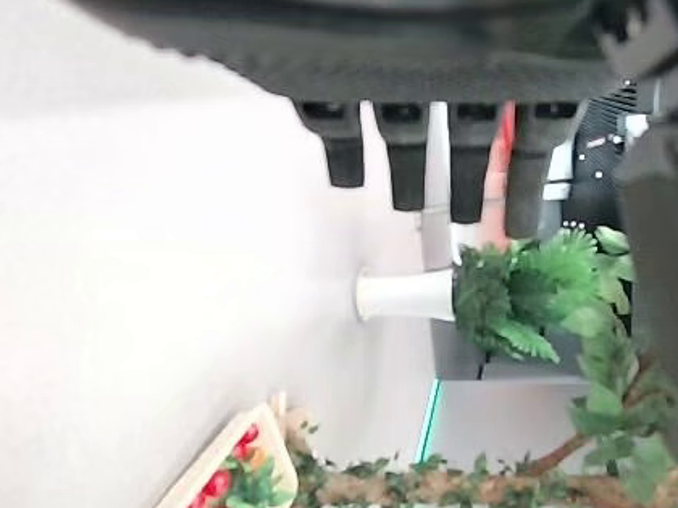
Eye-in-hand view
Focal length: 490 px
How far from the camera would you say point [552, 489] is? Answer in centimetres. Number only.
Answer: 87.6
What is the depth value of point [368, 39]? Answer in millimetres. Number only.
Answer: 68
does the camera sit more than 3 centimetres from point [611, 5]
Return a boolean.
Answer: true
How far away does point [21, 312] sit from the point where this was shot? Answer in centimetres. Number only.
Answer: 84.0
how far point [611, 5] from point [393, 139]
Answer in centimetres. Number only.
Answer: 9.1
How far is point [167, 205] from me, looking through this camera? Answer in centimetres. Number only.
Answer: 115.8
